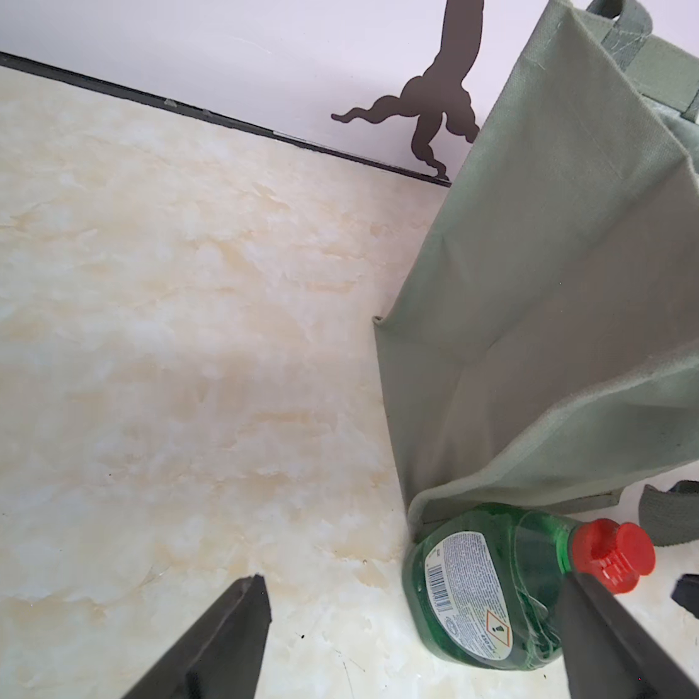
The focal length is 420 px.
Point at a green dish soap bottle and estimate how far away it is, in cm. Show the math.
Location: (483, 573)
Edges: (514, 669), (537, 511)
Apparent span = √((537 - 514)² + (669 - 511)²) = 160 px
True span ≈ 9.3 cm
Depth = focal length × true span / apparent span = 420 × 9.3 / 160 = 24.4 cm
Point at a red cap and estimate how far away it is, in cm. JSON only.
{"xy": [613, 555], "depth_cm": 18.0}
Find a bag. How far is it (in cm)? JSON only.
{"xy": [571, 224], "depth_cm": 22.8}
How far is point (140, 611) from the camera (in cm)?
26.7
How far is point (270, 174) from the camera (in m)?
0.494
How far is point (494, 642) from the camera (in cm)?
25.0
